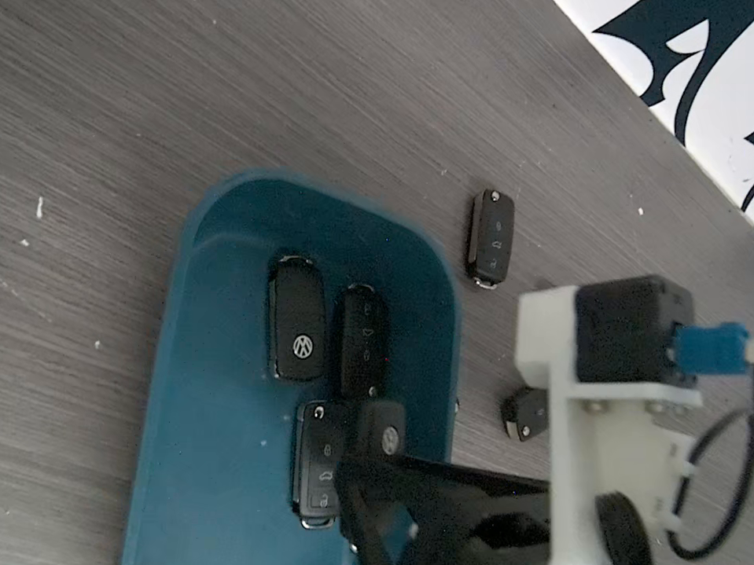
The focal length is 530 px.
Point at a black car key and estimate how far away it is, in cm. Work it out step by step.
Pixel: (489, 254)
Edge pixels: (485, 287), (496, 190)
Span in pixels = √((496 − 485)² + (287 − 190)²) = 98 px
True span ≈ 6.9 cm
Depth = focal length × true span / span in pixels = 530 × 6.9 / 98 = 37.3 cm
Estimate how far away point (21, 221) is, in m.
0.254
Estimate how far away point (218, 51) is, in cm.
31.2
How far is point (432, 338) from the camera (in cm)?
30.7
